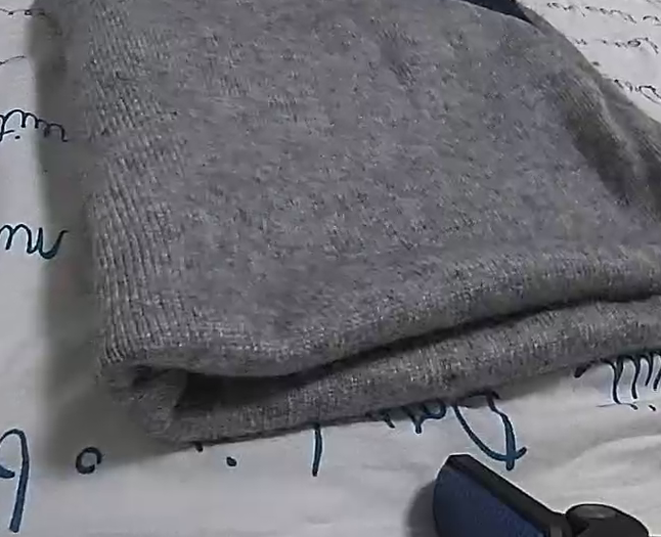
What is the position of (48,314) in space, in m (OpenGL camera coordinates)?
(-0.066, -0.011, -0.173)

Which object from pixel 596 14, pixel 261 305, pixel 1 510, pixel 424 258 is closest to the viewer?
pixel 1 510

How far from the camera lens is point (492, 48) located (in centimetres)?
27.7

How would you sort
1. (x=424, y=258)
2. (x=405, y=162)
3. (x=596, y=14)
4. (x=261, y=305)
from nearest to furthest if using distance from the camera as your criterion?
(x=261, y=305), (x=424, y=258), (x=405, y=162), (x=596, y=14)

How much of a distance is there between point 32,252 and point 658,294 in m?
0.17

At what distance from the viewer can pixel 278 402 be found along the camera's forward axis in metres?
0.16

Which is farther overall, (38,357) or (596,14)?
(596,14)

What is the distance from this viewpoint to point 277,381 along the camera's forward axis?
15.8cm

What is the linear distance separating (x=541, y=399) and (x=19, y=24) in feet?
0.91

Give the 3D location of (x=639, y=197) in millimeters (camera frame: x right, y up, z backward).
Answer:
(102, 23, -239)

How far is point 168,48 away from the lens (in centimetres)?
22.4

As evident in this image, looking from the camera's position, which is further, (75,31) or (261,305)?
(75,31)

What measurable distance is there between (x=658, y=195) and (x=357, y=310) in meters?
0.13

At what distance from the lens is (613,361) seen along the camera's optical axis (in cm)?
19.3

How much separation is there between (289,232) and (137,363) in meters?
0.05

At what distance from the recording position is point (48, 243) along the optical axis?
19.1 centimetres

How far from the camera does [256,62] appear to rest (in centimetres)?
23.7

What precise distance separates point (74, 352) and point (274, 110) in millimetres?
93

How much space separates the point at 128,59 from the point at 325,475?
0.431ft

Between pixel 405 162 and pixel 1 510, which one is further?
pixel 405 162

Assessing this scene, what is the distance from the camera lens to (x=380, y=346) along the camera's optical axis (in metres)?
0.17

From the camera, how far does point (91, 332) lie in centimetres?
17.0

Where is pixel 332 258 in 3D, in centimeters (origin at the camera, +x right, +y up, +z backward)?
(0.0, 0.2, -17.6)
